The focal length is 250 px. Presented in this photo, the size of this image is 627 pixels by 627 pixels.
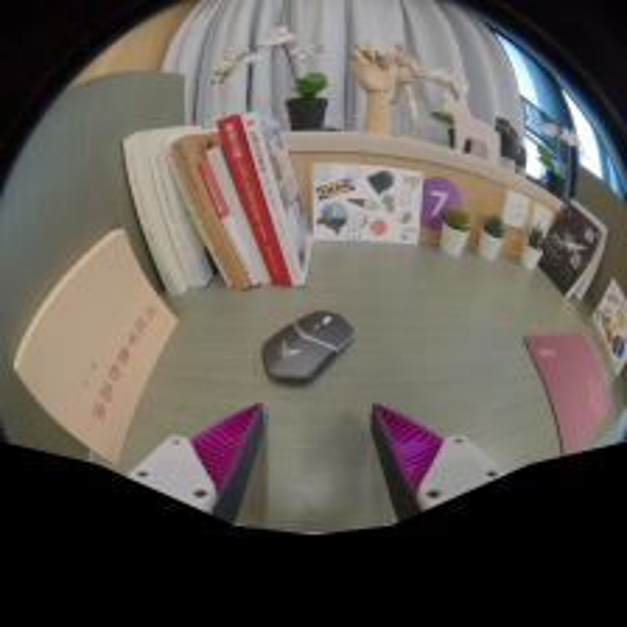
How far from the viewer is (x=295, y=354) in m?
0.228

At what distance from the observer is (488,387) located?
0.209 metres

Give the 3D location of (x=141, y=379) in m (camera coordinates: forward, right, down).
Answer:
(0.222, -0.199, 0.077)

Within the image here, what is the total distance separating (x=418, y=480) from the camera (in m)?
0.071

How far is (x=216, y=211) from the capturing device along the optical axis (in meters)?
0.270

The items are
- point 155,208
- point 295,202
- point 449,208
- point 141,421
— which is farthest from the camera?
point 449,208

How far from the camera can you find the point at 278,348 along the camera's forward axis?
0.763 feet

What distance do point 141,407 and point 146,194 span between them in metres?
0.265

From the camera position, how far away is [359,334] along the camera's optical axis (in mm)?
279

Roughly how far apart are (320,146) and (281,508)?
0.496 metres

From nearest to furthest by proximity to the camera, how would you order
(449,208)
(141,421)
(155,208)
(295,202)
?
(141,421)
(155,208)
(295,202)
(449,208)

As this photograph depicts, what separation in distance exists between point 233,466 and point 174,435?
0.151m

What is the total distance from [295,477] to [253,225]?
0.915ft

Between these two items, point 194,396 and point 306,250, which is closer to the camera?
point 194,396

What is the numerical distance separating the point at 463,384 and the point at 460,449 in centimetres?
16.3

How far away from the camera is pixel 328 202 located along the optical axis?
0.421 m

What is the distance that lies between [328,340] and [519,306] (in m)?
0.347

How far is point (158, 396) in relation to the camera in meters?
0.216

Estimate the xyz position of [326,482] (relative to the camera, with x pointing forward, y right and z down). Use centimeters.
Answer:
(15.9, 1.0, 13.5)

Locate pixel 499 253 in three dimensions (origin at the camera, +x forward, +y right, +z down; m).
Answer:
(0.451, 0.450, -0.144)

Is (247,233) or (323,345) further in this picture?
(247,233)

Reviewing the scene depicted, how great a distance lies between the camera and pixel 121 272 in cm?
21.1
